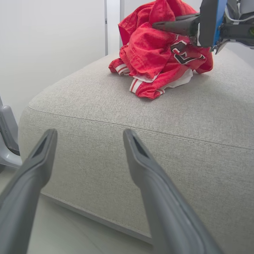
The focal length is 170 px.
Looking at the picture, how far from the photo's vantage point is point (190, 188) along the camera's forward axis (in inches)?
10.21

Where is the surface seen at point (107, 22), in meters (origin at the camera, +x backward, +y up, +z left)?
(-1.264, 0.790, 0.140)

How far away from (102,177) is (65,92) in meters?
0.19

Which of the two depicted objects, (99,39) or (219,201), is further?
(99,39)

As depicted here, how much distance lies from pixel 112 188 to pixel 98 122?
0.12m

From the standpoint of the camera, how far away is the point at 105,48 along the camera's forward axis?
135.7cm

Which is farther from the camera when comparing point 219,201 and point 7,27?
point 7,27

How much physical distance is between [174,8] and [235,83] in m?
0.18

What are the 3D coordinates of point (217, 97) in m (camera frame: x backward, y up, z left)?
(-0.310, 0.049, -0.146)

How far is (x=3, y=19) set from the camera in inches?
18.58

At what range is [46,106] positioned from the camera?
328mm

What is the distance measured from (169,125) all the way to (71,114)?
16.7 cm

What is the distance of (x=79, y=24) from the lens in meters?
0.92

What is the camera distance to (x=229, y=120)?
0.878 ft

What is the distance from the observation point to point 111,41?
4.366 ft

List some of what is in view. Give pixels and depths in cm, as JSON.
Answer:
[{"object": "red clothing", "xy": [155, 53], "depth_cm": 30.0}, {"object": "grey sofa", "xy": [187, 123], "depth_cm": 26.7}]

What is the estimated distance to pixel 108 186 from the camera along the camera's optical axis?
0.31 meters

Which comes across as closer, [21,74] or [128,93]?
[128,93]
